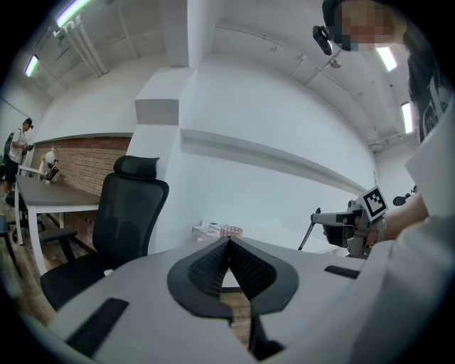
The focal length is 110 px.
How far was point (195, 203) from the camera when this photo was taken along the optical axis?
0.893 metres

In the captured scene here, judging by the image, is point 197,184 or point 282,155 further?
point 282,155

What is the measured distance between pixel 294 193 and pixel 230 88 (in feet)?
4.518

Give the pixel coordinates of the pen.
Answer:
(307, 234)

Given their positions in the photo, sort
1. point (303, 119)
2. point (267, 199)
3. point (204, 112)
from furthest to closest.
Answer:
1. point (303, 119)
2. point (267, 199)
3. point (204, 112)

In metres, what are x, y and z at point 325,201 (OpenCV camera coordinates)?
(1.349, 0.274, 1.178)

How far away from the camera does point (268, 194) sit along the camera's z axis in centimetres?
102.8

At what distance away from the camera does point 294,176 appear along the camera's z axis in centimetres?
111.8

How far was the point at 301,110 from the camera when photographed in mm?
1139

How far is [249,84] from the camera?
1.031m

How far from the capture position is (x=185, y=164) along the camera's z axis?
92.4 centimetres

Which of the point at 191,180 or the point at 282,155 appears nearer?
the point at 191,180

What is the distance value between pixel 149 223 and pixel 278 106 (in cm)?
162.9

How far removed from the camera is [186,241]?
82.6 centimetres

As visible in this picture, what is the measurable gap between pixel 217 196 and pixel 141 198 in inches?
23.16

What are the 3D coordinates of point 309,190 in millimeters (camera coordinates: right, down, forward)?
(995, 111, 1137)

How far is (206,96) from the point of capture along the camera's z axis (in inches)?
35.10

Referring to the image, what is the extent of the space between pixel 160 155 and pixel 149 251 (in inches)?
27.75
